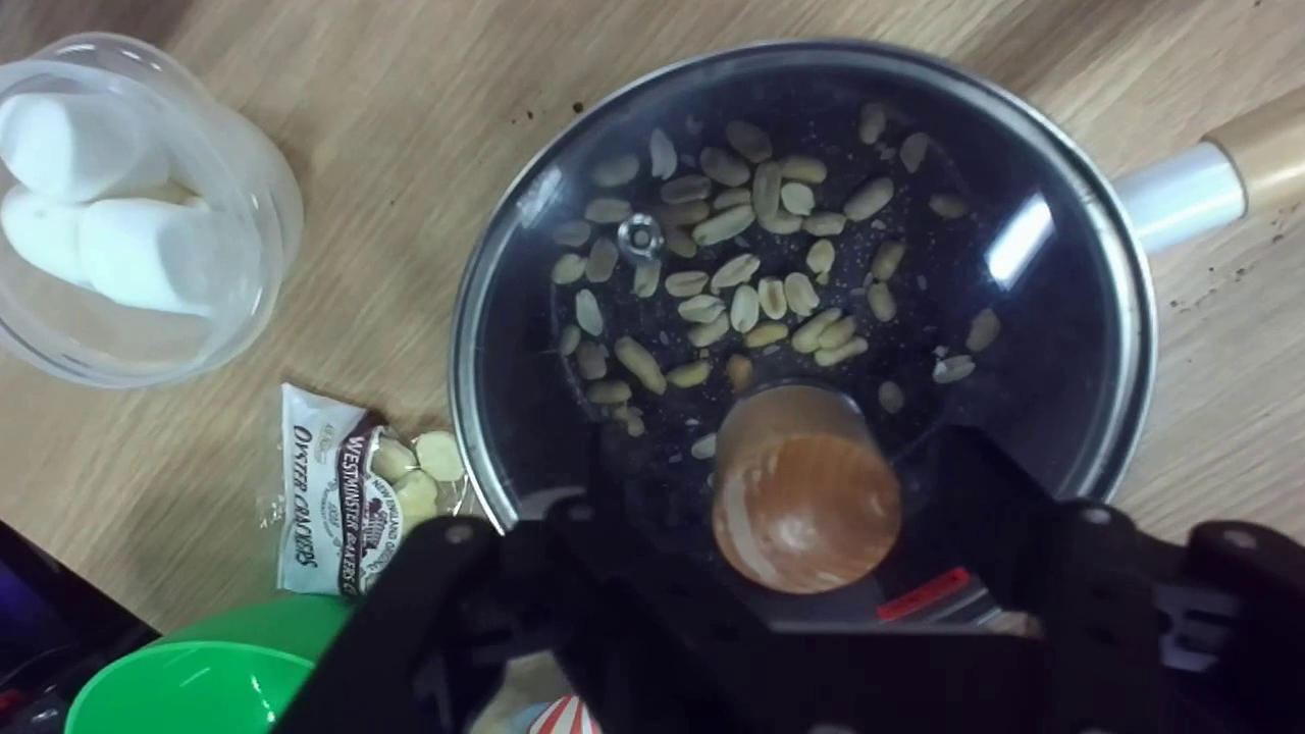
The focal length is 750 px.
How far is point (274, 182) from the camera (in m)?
0.221
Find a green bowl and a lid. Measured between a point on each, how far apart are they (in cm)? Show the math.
Green bowl: at (210, 681), depth ~ 33.0 cm
Lid: at (1076, 329), depth ~ 18.4 cm
Difference across the image ~ 33.3 cm
Depth difference = 33.0 - 18.4 = 14.6 cm
Straight-line distance = sqrt(difference across the image**2 + depth difference**2) = sqrt(33.3**2 + 14.6**2) = 36.4 cm
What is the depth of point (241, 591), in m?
0.336
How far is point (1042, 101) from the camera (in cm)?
23.1
